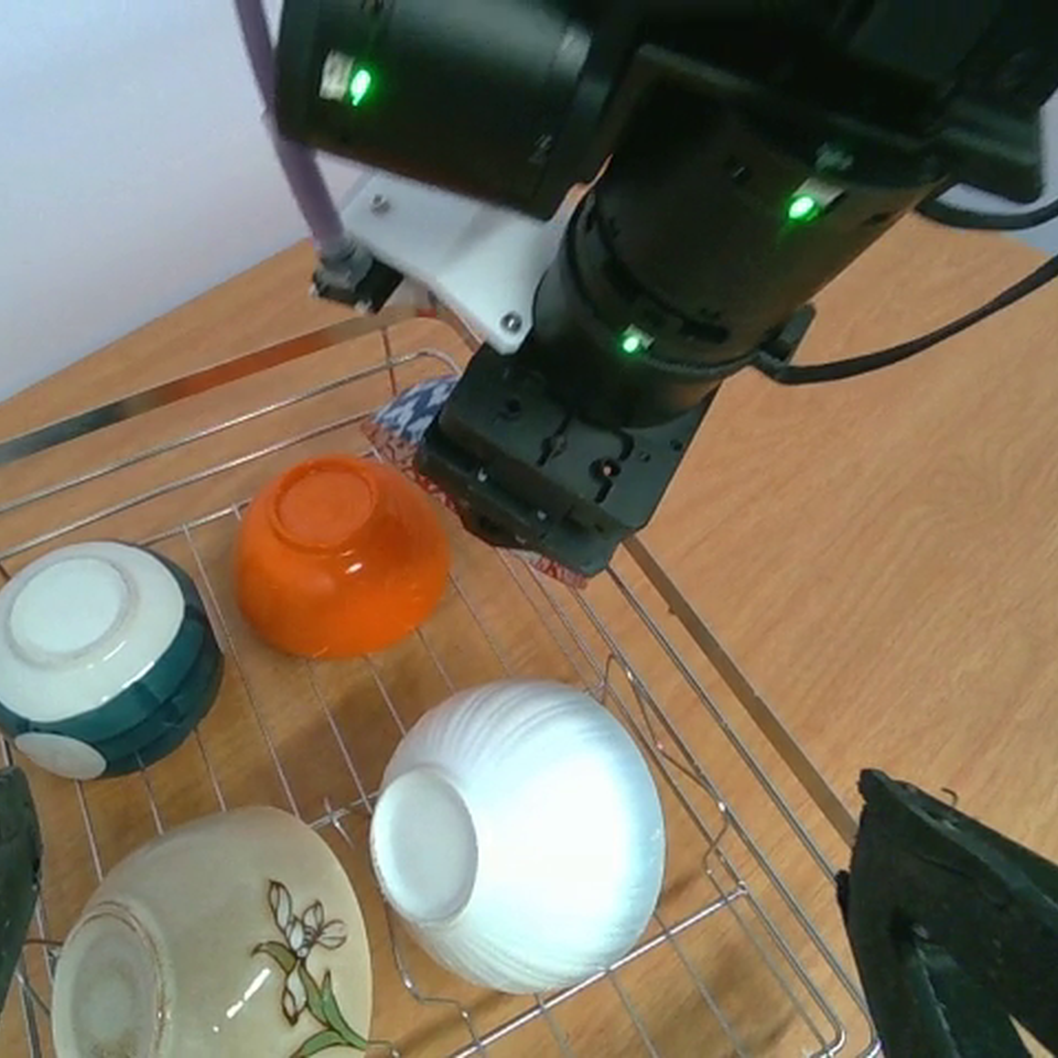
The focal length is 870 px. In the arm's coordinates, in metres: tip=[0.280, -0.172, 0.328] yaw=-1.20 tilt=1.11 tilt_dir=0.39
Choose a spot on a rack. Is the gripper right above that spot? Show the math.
Rack: pixel (737, 970)
Spot straight below the gripper: below the picture
Offset right in the picture ≈ 0.119 m
Offset up in the picture ≈ 0.043 m
Picture right, in the arm's axes = (cos(yaw), sin(yaw)) = (cos(-1.20), sin(-1.20)) = (0.362, -0.932)
Picture up, in the arm's axes = (-sin(yaw), cos(yaw)) = (0.932, 0.362)
Move = offset right × picture right + offset up × picture up = 0.119 × (0.362, -0.932) + 0.043 × (0.932, 0.362) = (0.083, -0.095) m
New position = tip + move = (0.280, -0.172) + (0.083, -0.095) = (0.363, -0.267) m
Length of the move = √(0.083² + (-0.095)²) = 0.126 m
Lined up (within 0.02 m)? 0.126 ≥ 0.02, so no
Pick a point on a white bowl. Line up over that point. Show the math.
White bowl: pixel (516, 816)
Spot straight below the gripper: below the picture
Offset right in the picture ≈ 0.019 m
Offset up in the picture ≈ 0.069 m
Picture right, in the arm's axes = (cos(yaw), sin(yaw)) = (cos(-1.20), sin(-1.20)) = (0.362, -0.932)
Picture up, in the arm's axes = (-sin(yaw), cos(yaw)) = (0.932, 0.362)
Move = offset right × picture right + offset up × picture up = 0.019 × (0.362, -0.932) + 0.069 × (0.932, 0.362) = (0.071, 0.007) m
New position = tip + move = (0.280, -0.172) + (0.071, 0.007) = (0.351, -0.165) m
Length of the move = √(0.071² + 0.007²) = 0.071 m
Lined up to begin with (within 0.02 m)? 0.071 ≥ 0.02, so no
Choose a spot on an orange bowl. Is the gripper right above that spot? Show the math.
Orange bowl: pixel (340, 552)
Spot straight below the gripper: below the picture
Offset right in the picture ≈ -0.057 m
Offset up in the picture ≈ 0.210 m
Picture right, in the arm's axes = (cos(yaw), sin(yaw)) = (cos(-1.20), sin(-1.20)) = (0.362, -0.932)
Picture up, in the arm's axes = (-sin(yaw), cos(yaw)) = (0.932, 0.362)
Move = offset right × picture right + offset up × picture up = -0.057 × (0.362, -0.932) + 0.210 × (0.932, 0.362) = (0.175, 0.129) m
New position = tip + move = (0.280, -0.172) + (0.175, 0.129) = (0.455, -0.043) m
Length of the move = √(0.175² + 0.129²) = 0.217 m
Lined up (within 0.02 m)? 0.217 ≥ 0.02, so no
